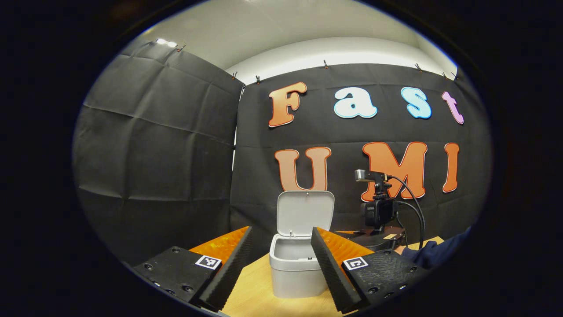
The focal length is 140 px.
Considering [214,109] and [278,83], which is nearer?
[214,109]

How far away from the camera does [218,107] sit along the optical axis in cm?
88.1

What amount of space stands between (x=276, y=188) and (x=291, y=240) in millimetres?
414

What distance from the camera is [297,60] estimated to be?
114.7cm

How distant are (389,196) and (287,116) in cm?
81.7

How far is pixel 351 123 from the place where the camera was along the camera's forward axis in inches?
26.86

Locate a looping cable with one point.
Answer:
(420, 215)

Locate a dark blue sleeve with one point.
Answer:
(435, 253)

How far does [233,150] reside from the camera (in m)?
0.970

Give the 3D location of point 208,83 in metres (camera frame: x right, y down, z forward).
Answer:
(-0.525, -0.626, 0.776)

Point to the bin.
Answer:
(292, 273)

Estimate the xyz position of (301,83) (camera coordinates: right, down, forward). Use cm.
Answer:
(15.5, -66.1, 91.4)

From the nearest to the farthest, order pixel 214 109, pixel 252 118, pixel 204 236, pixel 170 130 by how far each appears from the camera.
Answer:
1. pixel 170 130
2. pixel 204 236
3. pixel 214 109
4. pixel 252 118

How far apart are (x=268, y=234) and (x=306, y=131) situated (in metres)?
0.785

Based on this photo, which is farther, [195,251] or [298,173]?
[298,173]

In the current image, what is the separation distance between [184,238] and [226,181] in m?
0.510

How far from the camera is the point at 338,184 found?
668mm

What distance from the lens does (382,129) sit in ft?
1.924

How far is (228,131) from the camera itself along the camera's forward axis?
3.110ft

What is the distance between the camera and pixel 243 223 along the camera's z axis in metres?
0.841
